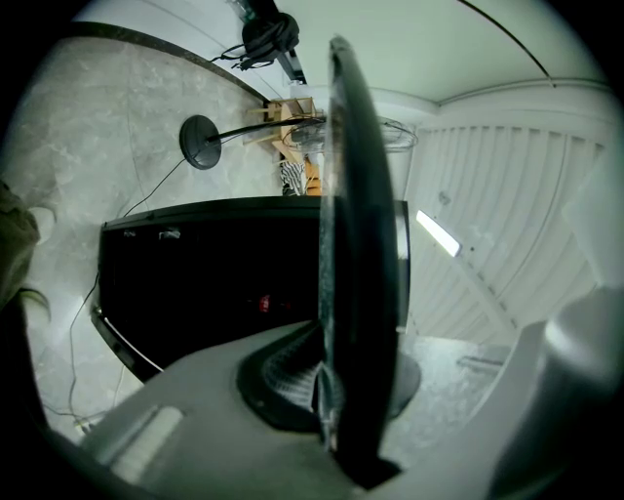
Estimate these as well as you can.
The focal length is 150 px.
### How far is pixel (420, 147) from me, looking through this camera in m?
2.59

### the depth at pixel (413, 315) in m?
3.04

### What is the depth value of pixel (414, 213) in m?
3.27

